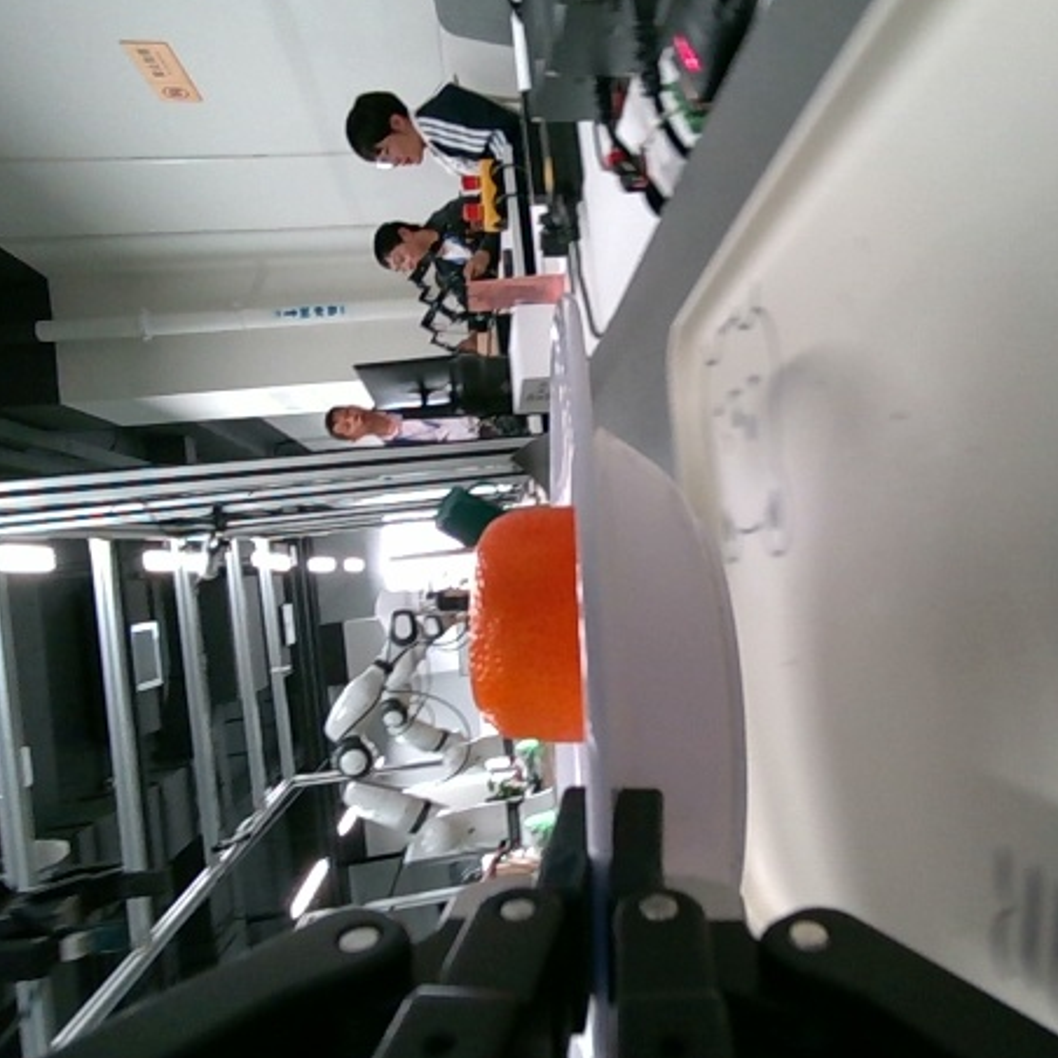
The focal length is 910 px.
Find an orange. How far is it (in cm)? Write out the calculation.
Pixel: (523, 607)
Opposite edges: (519, 509), (528, 736)
Apparent size = √((528 − 519)² + (736 − 509)²) = 227 px
True size ≈ 5.4 cm
Distance = focal length × true size / apparent size = 910 × 5.4 / 227 = 21.6 cm
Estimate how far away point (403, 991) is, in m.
0.111
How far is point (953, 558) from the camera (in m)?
0.207
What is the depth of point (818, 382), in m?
0.276
